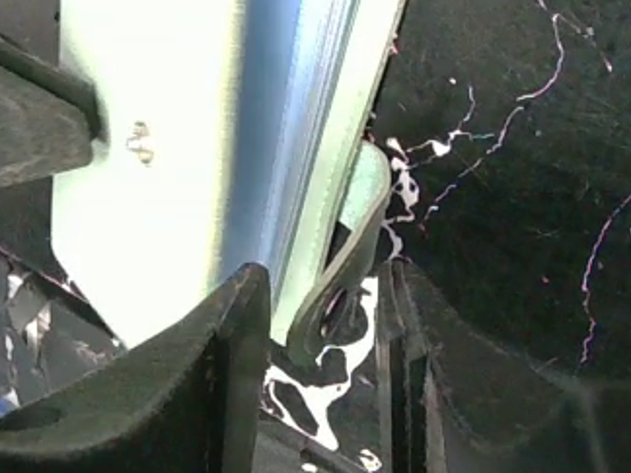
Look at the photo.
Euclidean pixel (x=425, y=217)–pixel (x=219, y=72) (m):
0.056
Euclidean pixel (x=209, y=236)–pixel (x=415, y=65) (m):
0.055
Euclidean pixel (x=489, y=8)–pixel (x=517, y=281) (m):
0.057
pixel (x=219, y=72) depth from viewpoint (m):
0.141
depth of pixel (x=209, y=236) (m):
0.159
